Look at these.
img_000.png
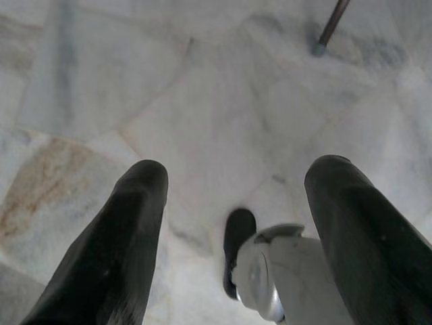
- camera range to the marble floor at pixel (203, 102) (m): 0.638
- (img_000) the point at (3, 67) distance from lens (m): 0.637
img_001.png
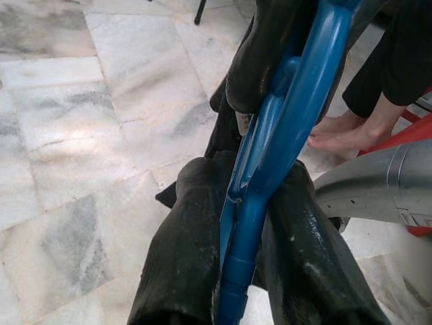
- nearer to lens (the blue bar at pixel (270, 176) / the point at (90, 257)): blue bar at pixel (270, 176)
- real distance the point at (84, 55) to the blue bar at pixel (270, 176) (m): 1.114
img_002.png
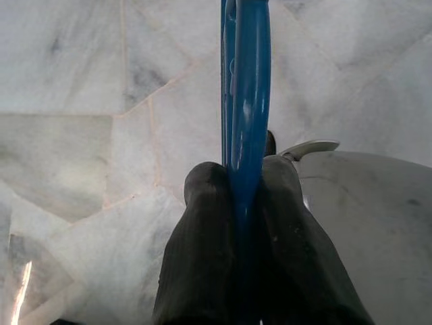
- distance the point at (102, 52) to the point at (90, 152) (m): 0.232
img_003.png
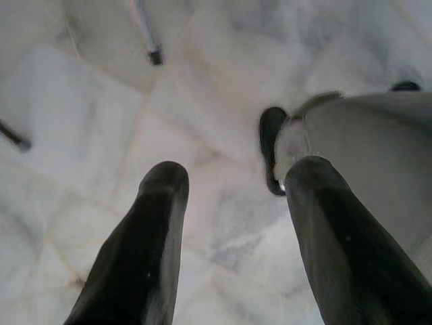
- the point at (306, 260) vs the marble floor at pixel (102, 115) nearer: point at (306, 260)
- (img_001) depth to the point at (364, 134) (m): 0.812
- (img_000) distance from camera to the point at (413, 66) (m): 0.635
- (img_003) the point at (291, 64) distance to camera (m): 0.556
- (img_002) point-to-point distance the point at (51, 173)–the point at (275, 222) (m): 0.734
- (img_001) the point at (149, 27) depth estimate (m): 1.087
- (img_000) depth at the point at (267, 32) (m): 0.647
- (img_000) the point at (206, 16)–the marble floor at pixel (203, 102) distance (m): 0.206
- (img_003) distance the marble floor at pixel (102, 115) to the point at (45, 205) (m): 0.252
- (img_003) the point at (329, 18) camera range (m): 0.537
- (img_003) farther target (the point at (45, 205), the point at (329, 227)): point at (45, 205)
